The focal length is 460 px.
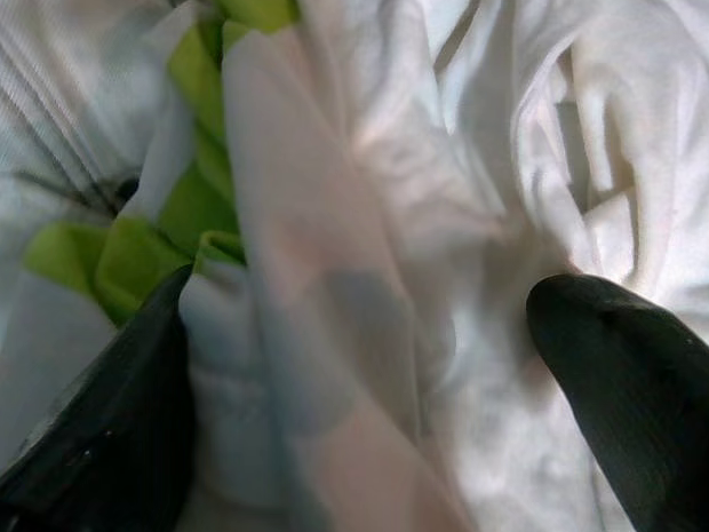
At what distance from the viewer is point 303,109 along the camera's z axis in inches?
3.46

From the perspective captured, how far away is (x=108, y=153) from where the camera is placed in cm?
12.5

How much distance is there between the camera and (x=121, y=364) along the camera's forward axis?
0.066 m

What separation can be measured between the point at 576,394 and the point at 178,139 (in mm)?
92

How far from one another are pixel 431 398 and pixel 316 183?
48mm

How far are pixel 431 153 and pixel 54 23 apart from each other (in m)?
0.104

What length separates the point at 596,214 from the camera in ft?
0.347

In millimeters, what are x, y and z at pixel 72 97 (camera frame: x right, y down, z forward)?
(-74, -44, 121)

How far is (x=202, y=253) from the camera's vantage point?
80mm

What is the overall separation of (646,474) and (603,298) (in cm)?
2.8

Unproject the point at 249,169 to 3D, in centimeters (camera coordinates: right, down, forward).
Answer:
(-1.8, -1.6, 7.7)

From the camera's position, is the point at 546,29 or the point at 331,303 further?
the point at 546,29

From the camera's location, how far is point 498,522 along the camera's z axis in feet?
0.296

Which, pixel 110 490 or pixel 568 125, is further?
pixel 568 125

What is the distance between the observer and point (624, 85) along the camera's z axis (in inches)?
4.08

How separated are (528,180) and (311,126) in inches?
2.05

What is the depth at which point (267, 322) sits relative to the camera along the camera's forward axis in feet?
0.228

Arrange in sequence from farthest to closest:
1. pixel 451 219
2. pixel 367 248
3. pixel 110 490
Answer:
pixel 451 219 → pixel 367 248 → pixel 110 490

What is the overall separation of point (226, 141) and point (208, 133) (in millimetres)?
11

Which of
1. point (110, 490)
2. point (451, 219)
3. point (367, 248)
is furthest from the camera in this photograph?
point (451, 219)

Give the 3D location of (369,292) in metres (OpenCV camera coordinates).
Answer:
(0.003, 0.004, 0.078)

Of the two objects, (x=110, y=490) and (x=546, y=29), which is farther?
(x=546, y=29)

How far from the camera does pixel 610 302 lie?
7.7 cm
